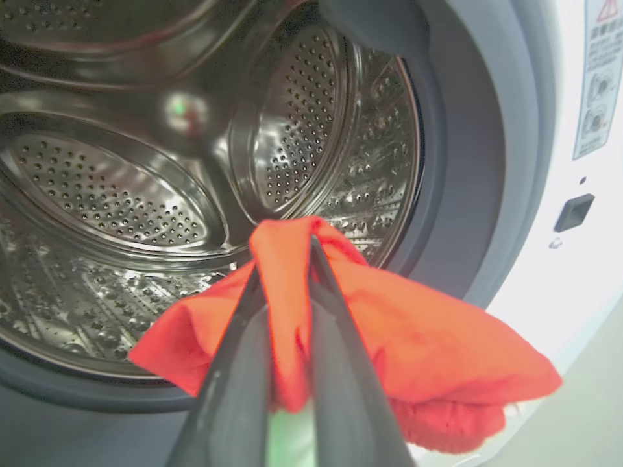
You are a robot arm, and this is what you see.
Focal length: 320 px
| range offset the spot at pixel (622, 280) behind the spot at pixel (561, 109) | 3.4 in |
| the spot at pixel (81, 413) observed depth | 7.6 in |
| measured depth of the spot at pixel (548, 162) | 6.0 in |
